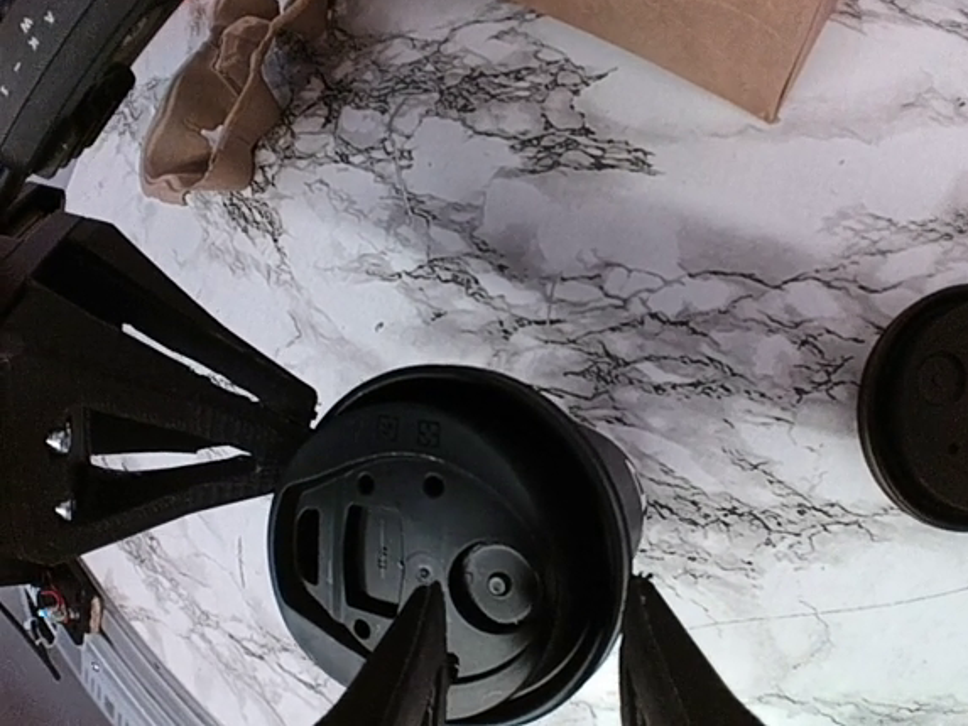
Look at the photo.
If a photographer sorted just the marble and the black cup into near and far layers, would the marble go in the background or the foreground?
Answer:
The background.
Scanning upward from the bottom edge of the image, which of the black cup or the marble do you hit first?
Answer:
The black cup.
